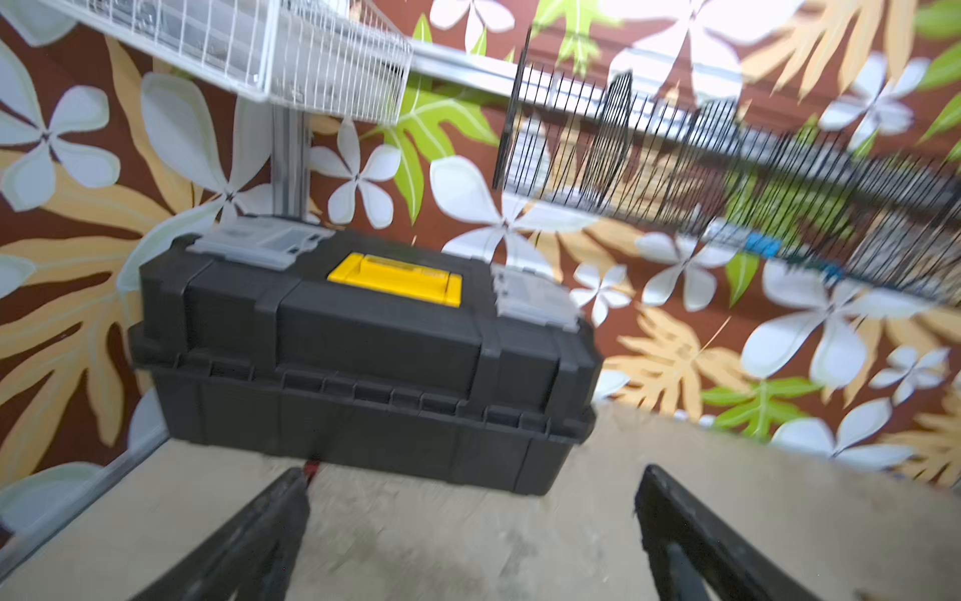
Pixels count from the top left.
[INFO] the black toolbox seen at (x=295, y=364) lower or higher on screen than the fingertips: higher
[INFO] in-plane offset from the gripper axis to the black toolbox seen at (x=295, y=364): 154 mm left; 90 mm down
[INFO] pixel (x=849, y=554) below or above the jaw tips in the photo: below
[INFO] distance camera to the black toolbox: 286 mm
